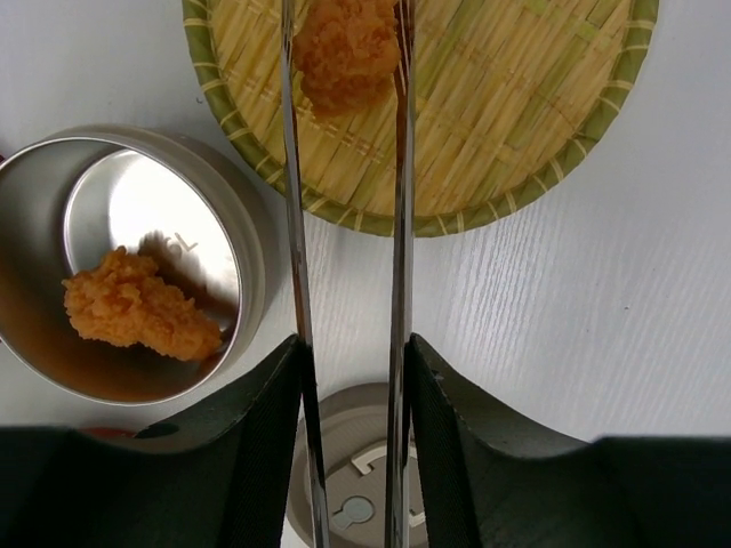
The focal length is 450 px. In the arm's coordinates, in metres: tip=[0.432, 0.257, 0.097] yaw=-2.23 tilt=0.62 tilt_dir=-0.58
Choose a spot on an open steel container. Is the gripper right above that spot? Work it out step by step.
Open steel container: pixel (254, 246)
Going straight down, the gripper lands at: (364, 280)
Offset right in the picture ≈ -0.042 m
Offset up in the picture ≈ 0.025 m
Picture right, in the arm's axes = (cos(yaw), sin(yaw)) = (cos(-2.23), sin(-2.23)) = (-0.612, -0.790)
Picture up, in the arm's axes = (-sin(yaw), cos(yaw)) = (0.790, -0.612)
Move = offset right × picture right + offset up × picture up = -0.042 × (-0.612, -0.790) + 0.025 × (0.790, -0.612) = (0.045, 0.018) m
New position = tip + move = (0.432, 0.257) + (0.045, 0.018) = (0.477, 0.275) m
Length of the move = √(0.045² + 0.018²) = 0.048 m
Lined up (within 0.02 m)? 0.048 ≥ 0.02, so no
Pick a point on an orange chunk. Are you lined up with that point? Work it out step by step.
Orange chunk: pixel (343, 51)
Going straight down, the gripper lands at: (364, 280)
Offset right in the picture ≈ -0.007 m
Offset up in the picture ≈ 0.094 m
Picture right, in the arm's axes = (cos(yaw), sin(yaw)) = (cos(-2.23), sin(-2.23)) = (-0.612, -0.790)
Picture up, in the arm's axes = (-sin(yaw), cos(yaw)) = (0.790, -0.612)
Move = offset right × picture right + offset up × picture up = -0.007 × (-0.612, -0.790) + 0.094 × (0.790, -0.612) = (0.079, -0.052) m
New position = tip + move = (0.432, 0.257) + (0.079, -0.052) = (0.511, 0.205) m
Length of the move = √(0.079² + (-0.052)²) = 0.095 m
Lined up (within 0.02 m)? 0.095 ≥ 0.02, so no
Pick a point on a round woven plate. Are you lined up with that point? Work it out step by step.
Round woven plate: pixel (514, 114)
Going straight down, the gripper lands at: (364, 280)
Offset right in the picture ≈ 0.062 m
Offset up in the picture ≈ 0.077 m
Picture right, in the arm's axes = (cos(yaw), sin(yaw)) = (cos(-2.23), sin(-2.23)) = (-0.612, -0.790)
Picture up, in the arm's axes = (-sin(yaw), cos(yaw)) = (0.790, -0.612)
Move = offset right × picture right + offset up × picture up = 0.062 × (-0.612, -0.790) + 0.077 × (0.790, -0.612) = (0.023, -0.096) m
New position = tip + move = (0.432, 0.257) + (0.023, -0.096) = (0.455, 0.161) m
Length of the move = √(0.023² + (-0.096)²) = 0.099 m
Lined up (within 0.02 m)? 0.099 ≥ 0.02, so no
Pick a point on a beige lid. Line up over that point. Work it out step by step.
Beige lid: pixel (348, 457)
Going straight down, the gripper lands at: (364, 280)
Offset right in the picture ≈ -0.006 m
Offset up in the picture ≈ -0.095 m
Picture right, in the arm's axes = (cos(yaw), sin(yaw)) = (cos(-2.23), sin(-2.23)) = (-0.612, -0.790)
Picture up, in the arm's axes = (-sin(yaw), cos(yaw)) = (0.790, -0.612)
Move = offset right × picture right + offset up × picture up = -0.006 × (-0.612, -0.790) + (-0.095) × (0.790, -0.612) = (-0.071, 0.063) m
New position = tip + move = (0.432, 0.257) + (-0.071, 0.063) = (0.361, 0.320) m
Length of the move = √((-0.071)² + 0.063²) = 0.095 m
Lined up before the move (within 0.02 m)? 0.095 ≥ 0.02, so no
